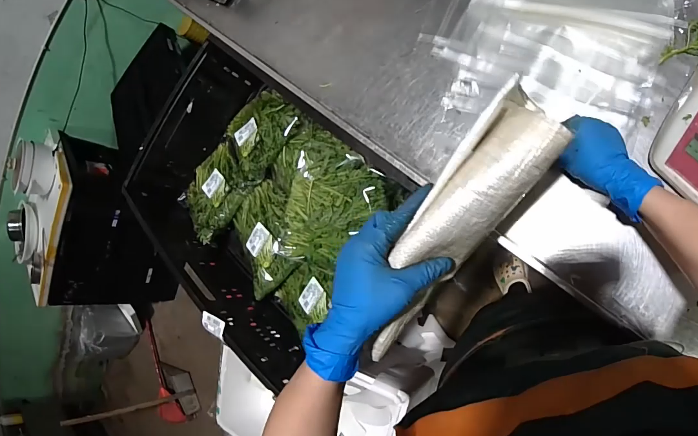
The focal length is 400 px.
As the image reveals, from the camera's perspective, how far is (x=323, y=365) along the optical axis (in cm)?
32.8

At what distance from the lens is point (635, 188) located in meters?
0.306

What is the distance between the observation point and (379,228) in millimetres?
333

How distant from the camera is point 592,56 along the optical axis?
40.5 cm

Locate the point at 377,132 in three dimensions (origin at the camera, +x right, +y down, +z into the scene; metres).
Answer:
(0.039, -0.119, 0.543)

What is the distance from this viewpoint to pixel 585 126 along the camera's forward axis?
362 millimetres

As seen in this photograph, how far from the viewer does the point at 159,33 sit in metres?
1.369

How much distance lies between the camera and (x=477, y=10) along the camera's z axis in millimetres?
477

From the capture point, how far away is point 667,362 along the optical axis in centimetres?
17.9

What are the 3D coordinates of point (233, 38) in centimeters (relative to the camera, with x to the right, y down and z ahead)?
(-25.1, -35.1, 72.2)

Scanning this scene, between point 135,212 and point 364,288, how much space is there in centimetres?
66.8

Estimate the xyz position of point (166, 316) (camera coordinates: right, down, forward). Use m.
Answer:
(-1.038, 0.538, 1.994)

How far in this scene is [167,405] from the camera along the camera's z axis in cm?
182.4

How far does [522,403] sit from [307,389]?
0.616ft

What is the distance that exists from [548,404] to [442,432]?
7.4cm
